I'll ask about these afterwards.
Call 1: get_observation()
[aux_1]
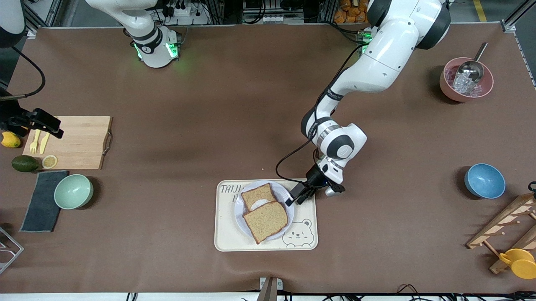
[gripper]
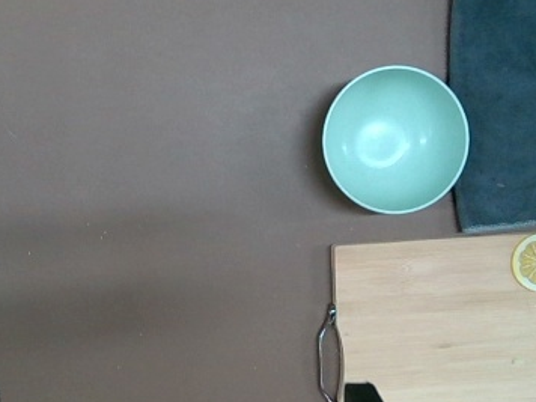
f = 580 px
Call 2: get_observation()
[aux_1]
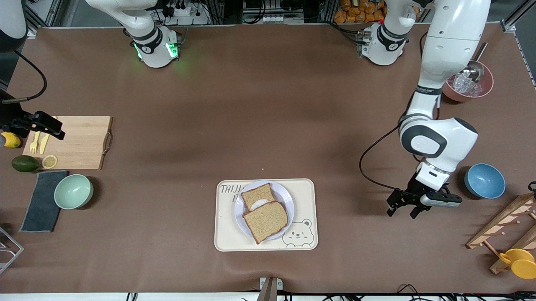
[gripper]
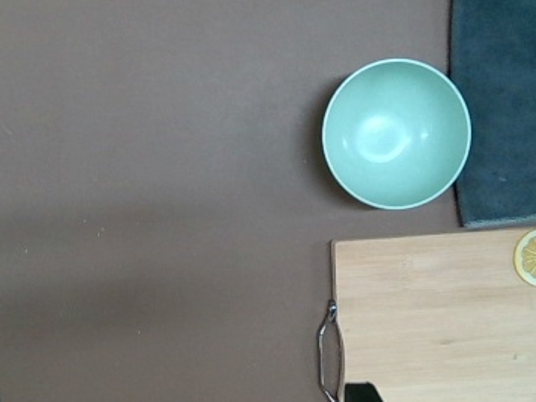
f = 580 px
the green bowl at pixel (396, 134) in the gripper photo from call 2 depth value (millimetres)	568
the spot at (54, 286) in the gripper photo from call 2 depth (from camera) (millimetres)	557
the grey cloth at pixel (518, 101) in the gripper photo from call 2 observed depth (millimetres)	585
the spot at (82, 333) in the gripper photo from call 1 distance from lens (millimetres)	570
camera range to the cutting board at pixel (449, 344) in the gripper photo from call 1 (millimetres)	598
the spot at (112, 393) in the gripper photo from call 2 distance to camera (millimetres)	573
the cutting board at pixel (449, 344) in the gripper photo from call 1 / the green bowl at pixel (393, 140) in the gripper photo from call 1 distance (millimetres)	209
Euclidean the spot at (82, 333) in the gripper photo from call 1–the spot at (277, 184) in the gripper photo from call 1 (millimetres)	245
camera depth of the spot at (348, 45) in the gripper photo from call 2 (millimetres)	566
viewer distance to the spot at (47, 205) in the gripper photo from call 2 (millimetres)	549
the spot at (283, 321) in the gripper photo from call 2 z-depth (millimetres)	584
